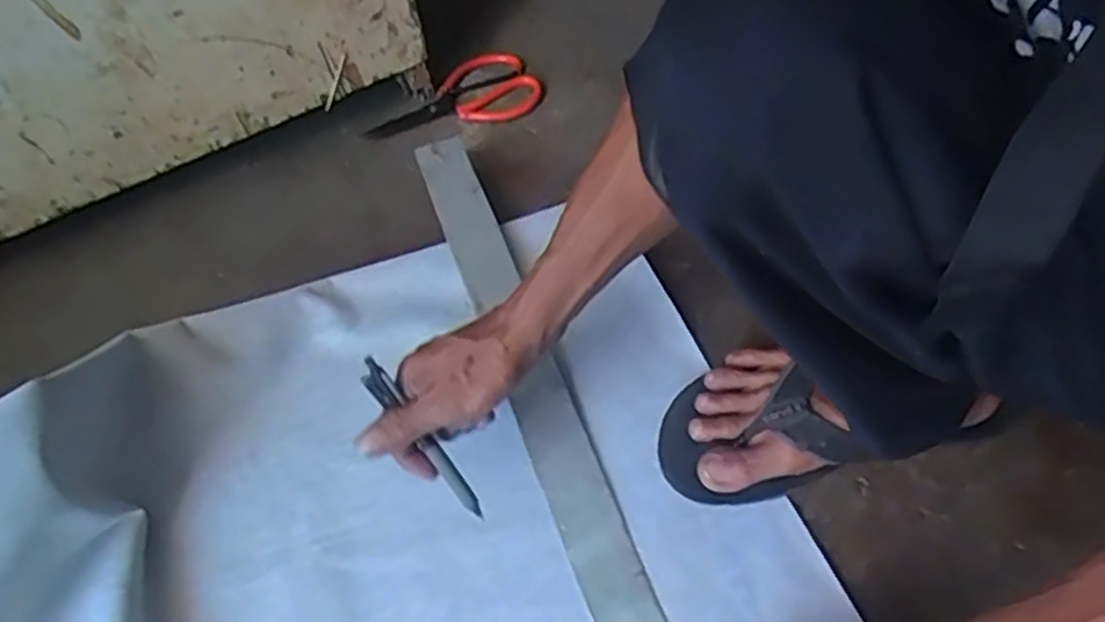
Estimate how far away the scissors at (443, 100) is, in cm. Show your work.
Edge pixels: (369, 129), (537, 106)
Real size across the line of sight ≈ 18.4 cm
Size in pixels = √((537 − 369)² + (129 − 106)²) = 170 px
Focal length ≈ 800 px
Depth = focal length × real size / size in pixels = 800 × 18.4 / 170 = 86.6 cm
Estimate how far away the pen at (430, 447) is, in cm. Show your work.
Edge pixels: (364, 362), (481, 510)
Real size across the line of sight ≈ 12.6 cm
Size in pixels = √((481 − 364)² + (510 − 362)²) = 189 px
Depth = focal length × real size / size in pixels = 800 × 12.6 / 189 = 53.3 cm
